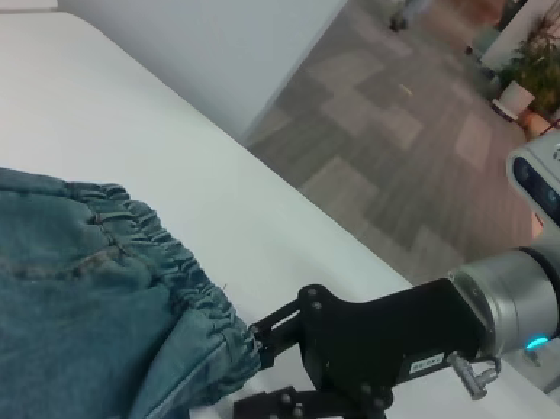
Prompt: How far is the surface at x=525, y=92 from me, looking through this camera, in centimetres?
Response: Roughly 534.2 cm.

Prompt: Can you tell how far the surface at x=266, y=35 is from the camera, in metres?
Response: Roughly 0.773 m.

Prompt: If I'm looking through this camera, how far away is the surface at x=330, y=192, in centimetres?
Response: Roughly 260.4 cm.

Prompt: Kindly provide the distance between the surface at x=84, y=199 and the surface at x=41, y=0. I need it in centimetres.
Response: Roughly 31.6 cm.

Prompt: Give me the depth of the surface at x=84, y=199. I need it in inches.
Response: Roughly 20.3 in.

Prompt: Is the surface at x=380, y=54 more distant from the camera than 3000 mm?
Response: Yes.

